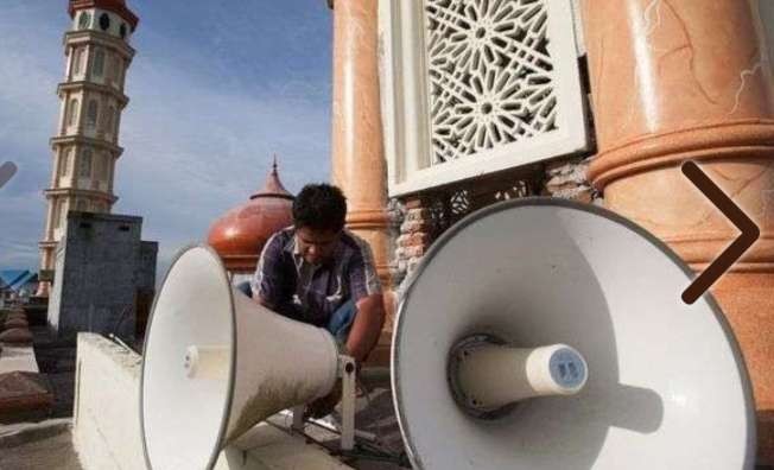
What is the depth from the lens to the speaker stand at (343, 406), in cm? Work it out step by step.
Opposite edges: (346, 354), (343, 450)
Actual span parallel to the image plane ≈ 31.8 cm
Span in the image = sqrt((346 - 343)^2 + (450 - 354)^2) = 96 px
Focal length ≈ 480 px
Distance from the camera = focal length * actual span / span in the image = 480 * 31.8 / 96 = 159.0 cm
